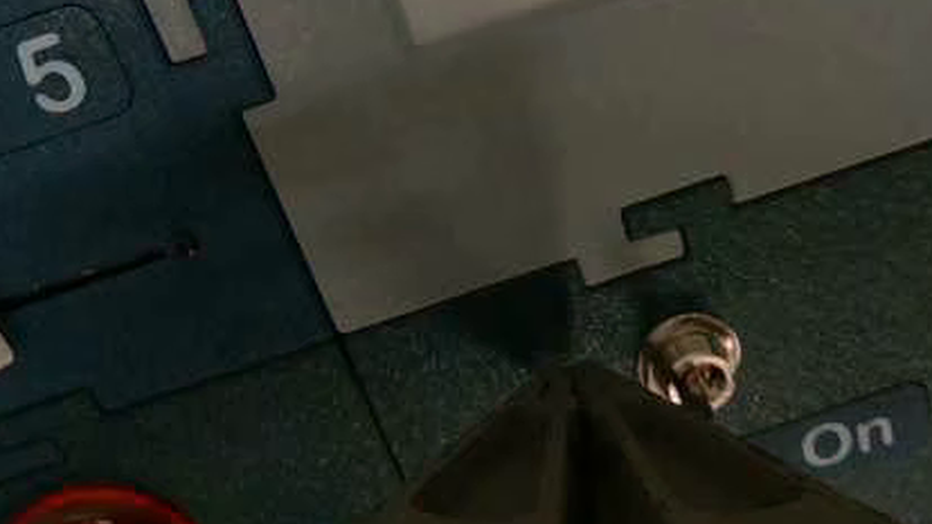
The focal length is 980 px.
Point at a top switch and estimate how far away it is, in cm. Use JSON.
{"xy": [692, 363], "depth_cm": 15.0}
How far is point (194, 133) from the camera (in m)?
0.13
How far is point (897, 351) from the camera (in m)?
0.16
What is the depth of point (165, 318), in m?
0.14
